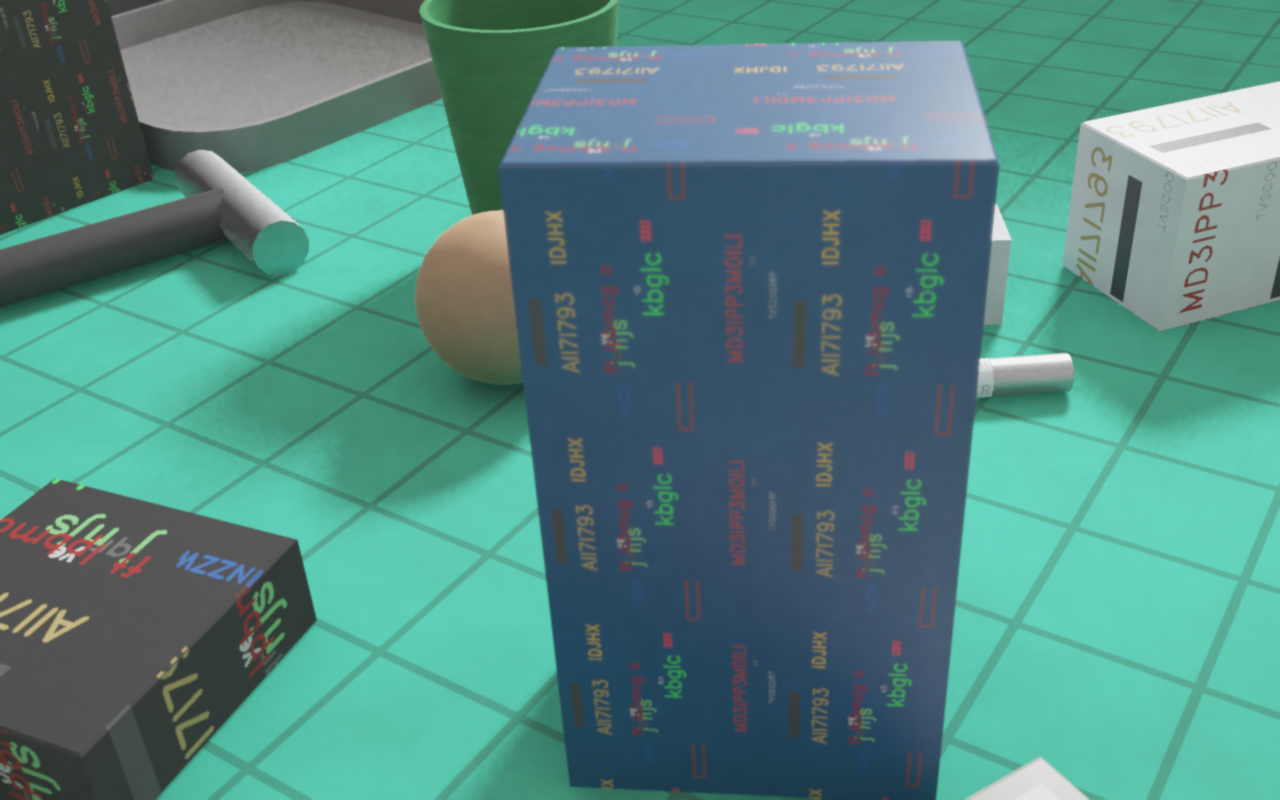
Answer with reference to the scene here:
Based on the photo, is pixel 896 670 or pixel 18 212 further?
pixel 18 212

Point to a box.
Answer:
[752,404]

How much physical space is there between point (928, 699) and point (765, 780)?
1.97 inches

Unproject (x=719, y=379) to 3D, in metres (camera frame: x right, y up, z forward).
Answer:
(0.017, 0.004, 0.280)

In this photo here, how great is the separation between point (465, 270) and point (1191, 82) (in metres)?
0.488

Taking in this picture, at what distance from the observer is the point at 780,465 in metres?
0.291

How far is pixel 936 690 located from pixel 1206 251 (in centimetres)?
28.0

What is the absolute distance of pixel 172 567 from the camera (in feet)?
1.273

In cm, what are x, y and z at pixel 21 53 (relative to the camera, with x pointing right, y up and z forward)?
(-29.9, 16.7, 64.8)

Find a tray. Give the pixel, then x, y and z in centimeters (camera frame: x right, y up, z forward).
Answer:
[270,74], at (-23.4, 20.6, 85.1)

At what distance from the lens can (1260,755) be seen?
35.2 centimetres

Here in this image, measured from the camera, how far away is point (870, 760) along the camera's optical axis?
13.26 inches

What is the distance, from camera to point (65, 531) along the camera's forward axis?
40.5cm

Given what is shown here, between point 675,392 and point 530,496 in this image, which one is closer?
point 675,392

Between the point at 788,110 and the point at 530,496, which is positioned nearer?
the point at 788,110

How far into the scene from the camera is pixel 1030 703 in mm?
371

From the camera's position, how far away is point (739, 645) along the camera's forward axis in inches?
12.61

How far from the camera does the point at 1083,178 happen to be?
55.7 cm

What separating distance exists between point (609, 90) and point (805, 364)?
0.242 ft
